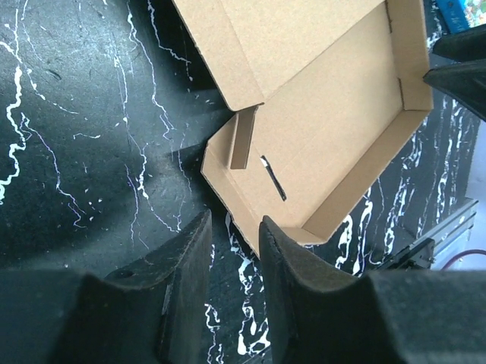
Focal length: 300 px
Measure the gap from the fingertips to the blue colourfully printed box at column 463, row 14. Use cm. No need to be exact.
Approximately 38 cm.

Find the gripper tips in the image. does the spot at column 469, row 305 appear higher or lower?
Lower.

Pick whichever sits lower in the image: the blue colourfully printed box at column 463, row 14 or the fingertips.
The fingertips.

